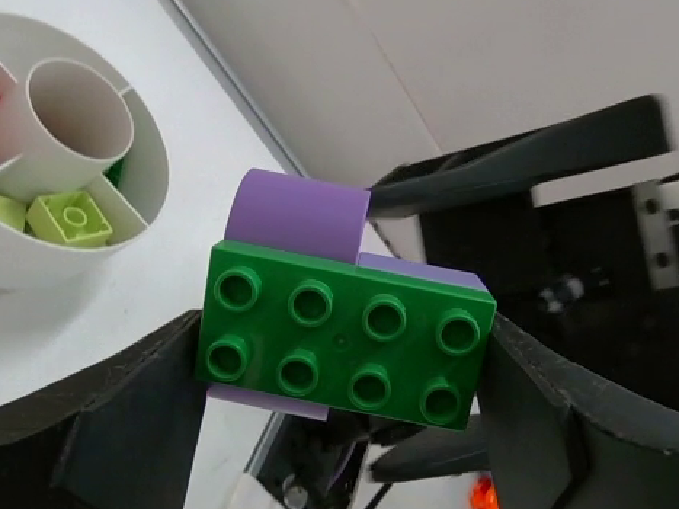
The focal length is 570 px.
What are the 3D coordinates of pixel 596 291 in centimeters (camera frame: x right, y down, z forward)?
(10.0, 1.4, 21.7)

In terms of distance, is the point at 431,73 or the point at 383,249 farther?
the point at 383,249

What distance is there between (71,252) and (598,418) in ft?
0.96

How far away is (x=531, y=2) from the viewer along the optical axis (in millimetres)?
575

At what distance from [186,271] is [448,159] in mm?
322

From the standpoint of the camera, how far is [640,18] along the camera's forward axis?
0.56m

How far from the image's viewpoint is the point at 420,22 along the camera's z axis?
612 mm

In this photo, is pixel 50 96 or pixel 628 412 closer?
pixel 628 412

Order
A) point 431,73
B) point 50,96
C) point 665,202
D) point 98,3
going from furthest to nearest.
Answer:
point 431,73, point 98,3, point 50,96, point 665,202

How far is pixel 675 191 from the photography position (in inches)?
8.17

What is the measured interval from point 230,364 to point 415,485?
1.904 feet

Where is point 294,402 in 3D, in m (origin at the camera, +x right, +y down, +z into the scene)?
(-0.011, 0.036, 0.138)

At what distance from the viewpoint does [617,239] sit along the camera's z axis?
216 mm

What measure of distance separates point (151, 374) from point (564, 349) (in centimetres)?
16.5

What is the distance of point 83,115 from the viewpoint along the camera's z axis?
35.2cm

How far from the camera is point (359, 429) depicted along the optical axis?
0.49 m

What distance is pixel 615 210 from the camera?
21.6 centimetres

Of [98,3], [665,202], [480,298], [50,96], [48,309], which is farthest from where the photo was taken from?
[98,3]

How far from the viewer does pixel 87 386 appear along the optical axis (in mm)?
95

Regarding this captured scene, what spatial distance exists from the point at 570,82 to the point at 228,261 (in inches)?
23.11

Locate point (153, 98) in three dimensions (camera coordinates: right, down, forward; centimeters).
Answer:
(-17.2, -14.5, 53.4)

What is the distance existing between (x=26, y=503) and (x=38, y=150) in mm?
270
